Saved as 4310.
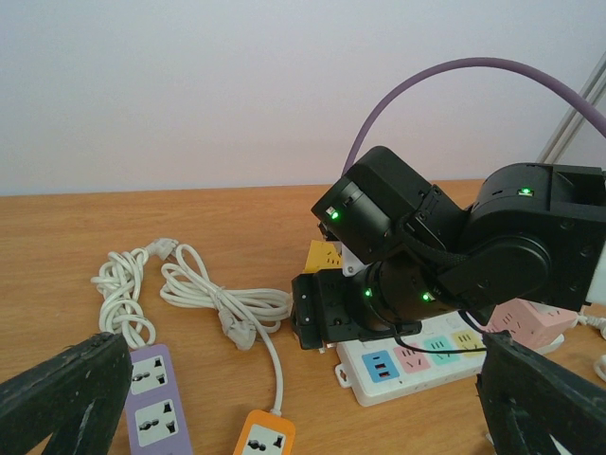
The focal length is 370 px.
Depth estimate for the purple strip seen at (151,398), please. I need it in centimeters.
35.3cm
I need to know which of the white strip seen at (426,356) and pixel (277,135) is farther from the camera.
pixel (277,135)
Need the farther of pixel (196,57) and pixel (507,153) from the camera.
pixel (507,153)
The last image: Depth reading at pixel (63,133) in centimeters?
54.8cm
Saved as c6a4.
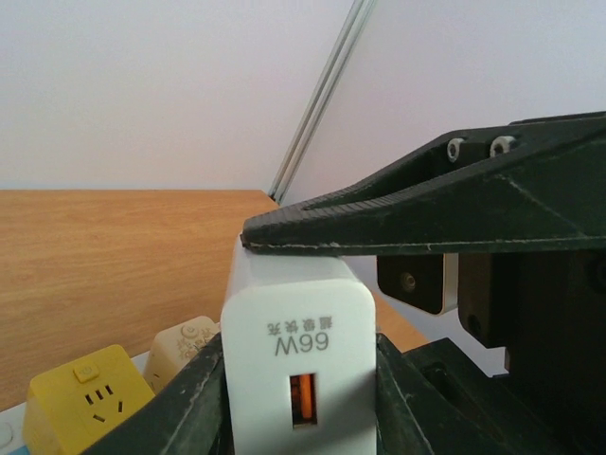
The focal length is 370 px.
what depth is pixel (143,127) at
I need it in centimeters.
57.5cm
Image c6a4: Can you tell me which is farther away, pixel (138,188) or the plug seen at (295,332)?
pixel (138,188)
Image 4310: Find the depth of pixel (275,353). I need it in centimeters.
42.5cm
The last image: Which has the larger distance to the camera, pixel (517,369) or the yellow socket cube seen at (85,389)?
the yellow socket cube seen at (85,389)
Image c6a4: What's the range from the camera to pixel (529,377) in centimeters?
10.9cm
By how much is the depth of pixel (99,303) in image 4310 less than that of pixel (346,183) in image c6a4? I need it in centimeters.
31.8cm
